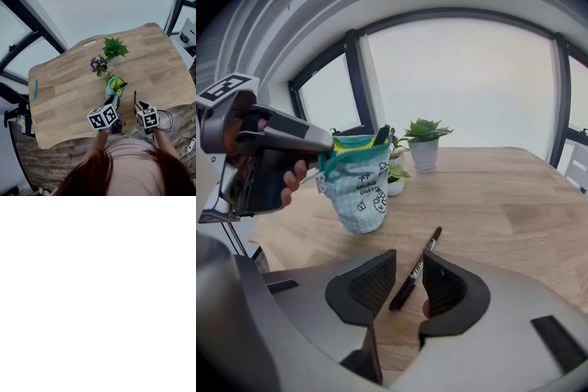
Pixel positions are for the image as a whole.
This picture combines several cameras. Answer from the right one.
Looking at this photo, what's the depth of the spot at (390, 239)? About 19.8 centimetres
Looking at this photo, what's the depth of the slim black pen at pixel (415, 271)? About 13.3 centimetres
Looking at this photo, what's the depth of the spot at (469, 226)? About 17.0 centimetres
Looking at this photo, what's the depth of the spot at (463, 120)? About 67.5 centimetres
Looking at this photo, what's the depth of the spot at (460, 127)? About 71.9 centimetres
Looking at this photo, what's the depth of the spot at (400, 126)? About 88.9 centimetres
